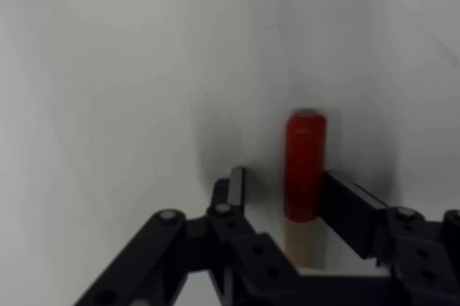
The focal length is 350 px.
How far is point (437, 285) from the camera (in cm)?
8.4
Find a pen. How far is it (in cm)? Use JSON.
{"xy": [305, 165], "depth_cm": 14.8}
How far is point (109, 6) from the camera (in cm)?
14.4
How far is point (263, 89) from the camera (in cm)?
15.2
